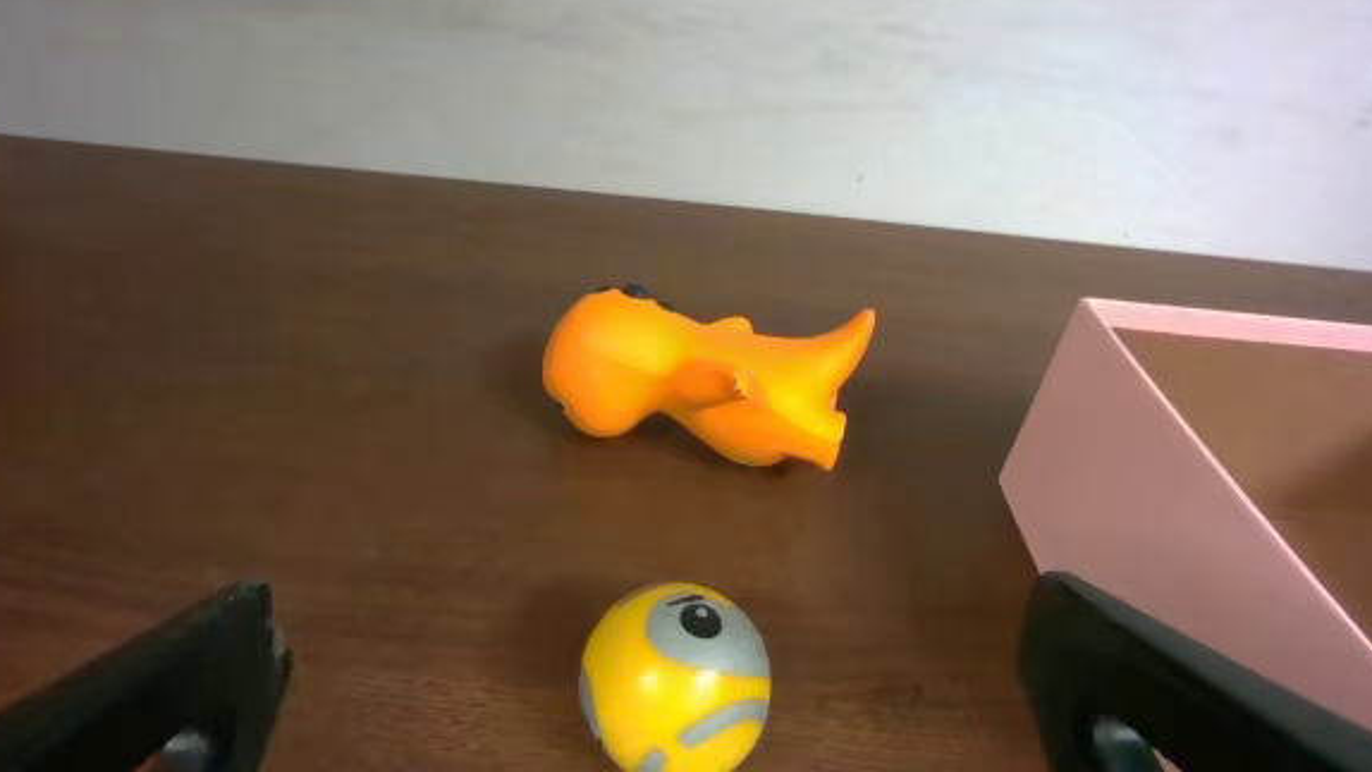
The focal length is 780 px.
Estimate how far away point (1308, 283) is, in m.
0.598
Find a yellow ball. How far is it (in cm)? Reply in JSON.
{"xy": [675, 660], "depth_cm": 21.9}
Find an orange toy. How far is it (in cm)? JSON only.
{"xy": [744, 386], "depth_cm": 32.2}
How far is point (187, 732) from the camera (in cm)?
7.7
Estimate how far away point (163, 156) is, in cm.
60.5
